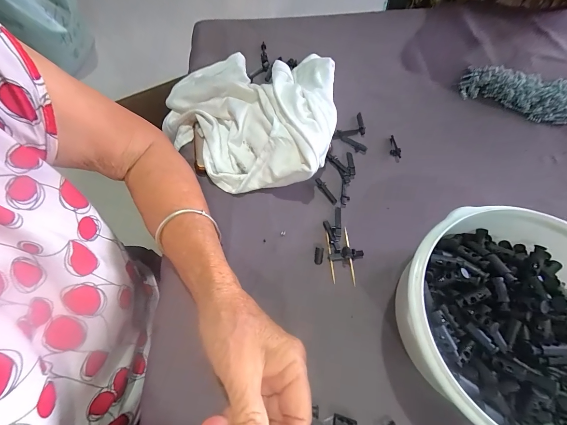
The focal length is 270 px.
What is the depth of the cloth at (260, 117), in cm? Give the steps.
Endpoints: (162, 123), (336, 122)
Physical size: about 21.6 cm
Size in pixels = sqrt((336 - 162)^2 + (123 - 122)^2) = 174 px
Depth = focal length * physical size / size in pixels = 270 * 21.6 / 174 = 33.5 cm
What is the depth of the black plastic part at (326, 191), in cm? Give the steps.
Endpoints: (315, 178), (336, 203)
Physical size: about 3.7 cm
Size in pixels = sqrt((336 - 315)^2 + (203 - 178)^2) = 33 px
Depth = focal length * physical size / size in pixels = 270 * 3.7 / 33 = 30.3 cm
